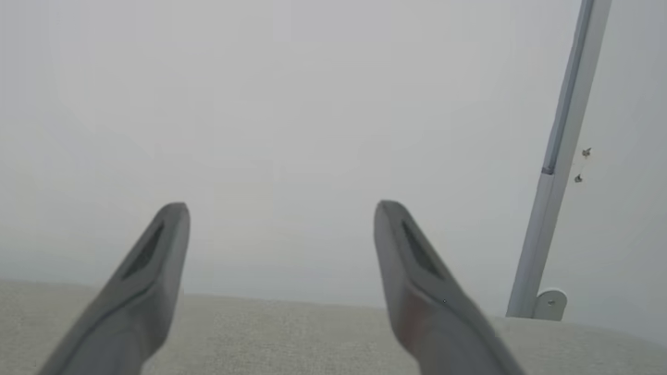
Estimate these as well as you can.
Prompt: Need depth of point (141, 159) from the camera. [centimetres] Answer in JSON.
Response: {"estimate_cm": 56.9}

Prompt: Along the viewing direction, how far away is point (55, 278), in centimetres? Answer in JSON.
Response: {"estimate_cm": 62.6}

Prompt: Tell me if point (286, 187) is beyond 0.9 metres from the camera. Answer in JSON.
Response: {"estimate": false}

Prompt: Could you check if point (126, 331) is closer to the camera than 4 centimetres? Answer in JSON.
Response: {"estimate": false}

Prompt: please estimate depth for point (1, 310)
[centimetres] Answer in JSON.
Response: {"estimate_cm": 44.4}

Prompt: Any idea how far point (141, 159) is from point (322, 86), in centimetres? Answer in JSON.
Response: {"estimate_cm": 25.0}

